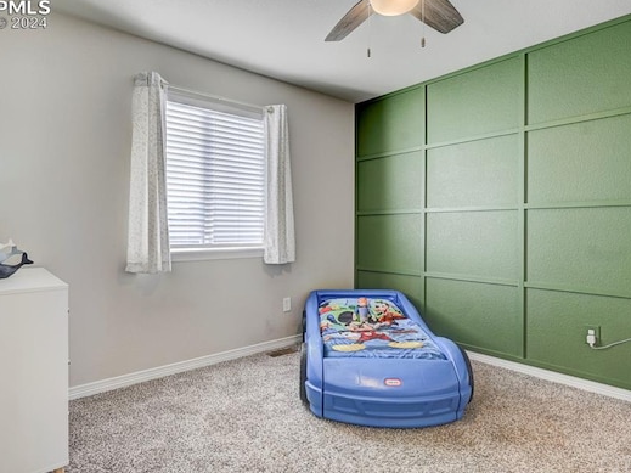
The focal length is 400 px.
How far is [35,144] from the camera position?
2.33 metres

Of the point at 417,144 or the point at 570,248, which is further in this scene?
the point at 417,144

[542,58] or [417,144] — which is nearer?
[542,58]

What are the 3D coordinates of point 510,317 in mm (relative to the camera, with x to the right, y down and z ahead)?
(1538, 651, 3288)

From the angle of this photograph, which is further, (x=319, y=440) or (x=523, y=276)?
(x=523, y=276)

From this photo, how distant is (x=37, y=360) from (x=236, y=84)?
2573mm

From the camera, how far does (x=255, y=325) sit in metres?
3.50

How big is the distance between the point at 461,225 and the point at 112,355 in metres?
2.96

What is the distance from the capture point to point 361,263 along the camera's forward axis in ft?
14.3

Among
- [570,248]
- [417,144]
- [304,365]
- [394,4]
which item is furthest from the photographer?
[417,144]

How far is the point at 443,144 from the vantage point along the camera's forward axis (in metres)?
3.69

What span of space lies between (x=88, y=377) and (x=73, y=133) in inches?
63.2

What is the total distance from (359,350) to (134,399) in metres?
1.49

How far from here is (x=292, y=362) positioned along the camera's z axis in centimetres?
324

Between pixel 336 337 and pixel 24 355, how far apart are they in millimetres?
1926

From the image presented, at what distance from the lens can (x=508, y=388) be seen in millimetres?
2833

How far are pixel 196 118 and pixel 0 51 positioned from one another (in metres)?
1.26

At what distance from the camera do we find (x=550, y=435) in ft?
7.16

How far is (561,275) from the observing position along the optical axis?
9.88 feet

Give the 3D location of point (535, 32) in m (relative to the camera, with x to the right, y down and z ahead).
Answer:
(1.51, -1.41, 2.92)

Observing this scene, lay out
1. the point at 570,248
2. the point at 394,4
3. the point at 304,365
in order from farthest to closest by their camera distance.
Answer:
1. the point at 570,248
2. the point at 304,365
3. the point at 394,4

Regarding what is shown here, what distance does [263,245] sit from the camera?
140 inches

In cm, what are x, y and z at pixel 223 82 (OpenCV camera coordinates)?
(-76, -126, 325)
